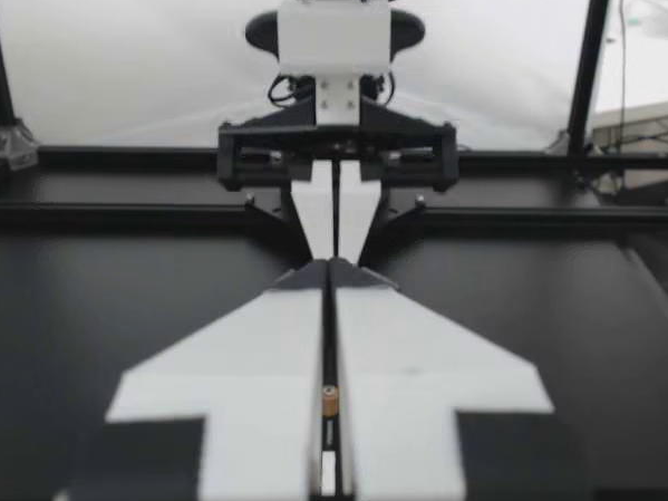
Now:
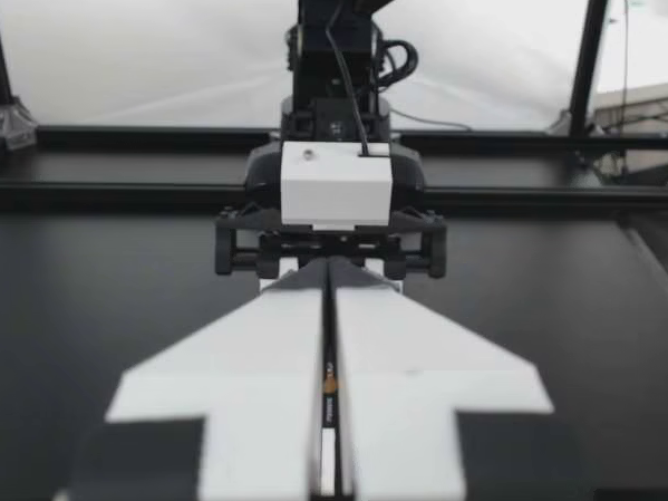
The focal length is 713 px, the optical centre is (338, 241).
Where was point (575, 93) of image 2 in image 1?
[574, 113]
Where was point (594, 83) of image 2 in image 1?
[592, 103]
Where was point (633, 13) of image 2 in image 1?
[631, 33]
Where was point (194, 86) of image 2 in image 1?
[195, 107]
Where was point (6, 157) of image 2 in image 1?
[8, 178]
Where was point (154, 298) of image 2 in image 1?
[154, 319]
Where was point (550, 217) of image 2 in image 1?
[549, 236]
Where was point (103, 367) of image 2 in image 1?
[103, 389]
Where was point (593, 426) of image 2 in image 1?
[593, 448]
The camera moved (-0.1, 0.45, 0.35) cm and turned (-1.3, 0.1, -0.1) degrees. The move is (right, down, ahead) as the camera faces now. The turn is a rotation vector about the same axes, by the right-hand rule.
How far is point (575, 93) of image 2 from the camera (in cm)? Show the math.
Match in image 1: (574, 113)
Lens distortion: small
Corrected for the turn = (574, 113) rotated by (1.3, -0.1, 0.1) degrees = (574, 97)
Disparity in y = 97 - 93 = 4 px, too small to triangulate
Estimated depth ≈ 91.1 cm
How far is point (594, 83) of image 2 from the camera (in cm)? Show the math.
Match in image 1: (592, 103)
Lens distortion: small
Corrected for the turn = (592, 103) rotated by (1.3, -0.1, 0.1) degrees = (592, 87)
Disparity in y = 87 - 83 = 4 px, too small to triangulate
Estimated depth ≈ 90.7 cm
